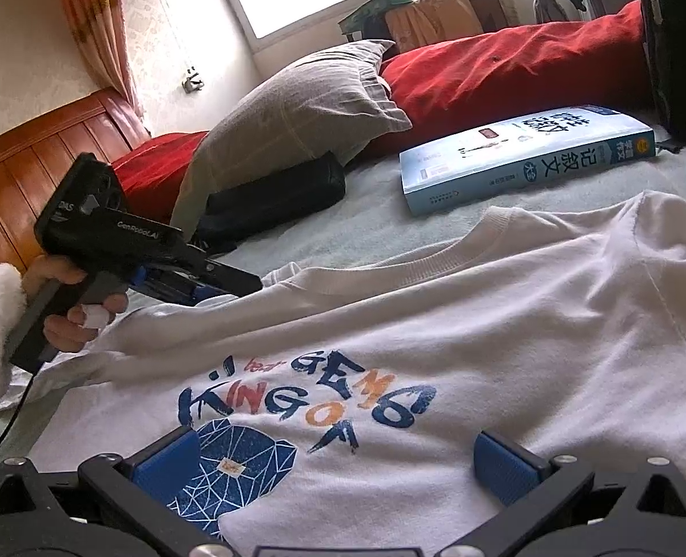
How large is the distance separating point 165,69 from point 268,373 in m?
2.16

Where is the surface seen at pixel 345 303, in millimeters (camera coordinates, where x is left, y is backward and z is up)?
(-1, -250, -15)

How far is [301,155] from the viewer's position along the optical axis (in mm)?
571

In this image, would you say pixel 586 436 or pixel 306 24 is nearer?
pixel 586 436

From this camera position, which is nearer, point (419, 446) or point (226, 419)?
point (419, 446)

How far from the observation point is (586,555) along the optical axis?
0.149 feet

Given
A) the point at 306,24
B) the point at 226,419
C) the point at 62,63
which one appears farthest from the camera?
the point at 306,24

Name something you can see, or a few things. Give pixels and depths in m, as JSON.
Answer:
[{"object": "shirt", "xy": [553, 331], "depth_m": 0.162}]

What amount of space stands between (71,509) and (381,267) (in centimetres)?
21.5

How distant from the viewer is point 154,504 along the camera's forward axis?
0.06 m

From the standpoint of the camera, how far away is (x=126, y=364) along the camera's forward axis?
0.29 m

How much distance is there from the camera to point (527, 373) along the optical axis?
150 mm

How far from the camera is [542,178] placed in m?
0.35

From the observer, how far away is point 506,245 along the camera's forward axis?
0.24 meters

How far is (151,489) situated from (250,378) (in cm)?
13.4

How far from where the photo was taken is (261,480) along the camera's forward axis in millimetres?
154

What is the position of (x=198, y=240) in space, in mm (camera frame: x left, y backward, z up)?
(197, -558, 55)

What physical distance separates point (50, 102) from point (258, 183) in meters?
1.33
